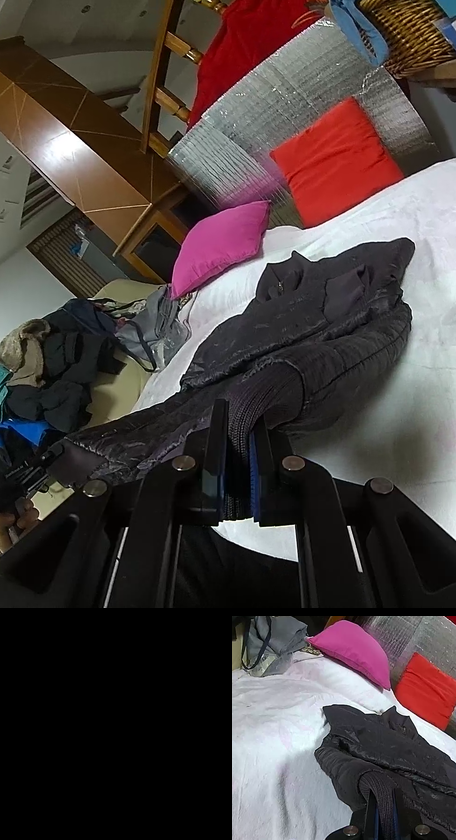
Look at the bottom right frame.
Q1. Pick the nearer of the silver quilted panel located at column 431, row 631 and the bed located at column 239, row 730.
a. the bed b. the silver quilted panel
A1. a. the bed

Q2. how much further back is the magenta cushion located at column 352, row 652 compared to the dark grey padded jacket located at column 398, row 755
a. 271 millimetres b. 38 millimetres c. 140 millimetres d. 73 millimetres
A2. a. 271 millimetres

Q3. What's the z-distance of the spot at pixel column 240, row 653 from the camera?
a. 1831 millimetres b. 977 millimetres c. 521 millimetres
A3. c. 521 millimetres

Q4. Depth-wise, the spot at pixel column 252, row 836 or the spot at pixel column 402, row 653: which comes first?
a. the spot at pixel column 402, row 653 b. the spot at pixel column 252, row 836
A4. b. the spot at pixel column 252, row 836

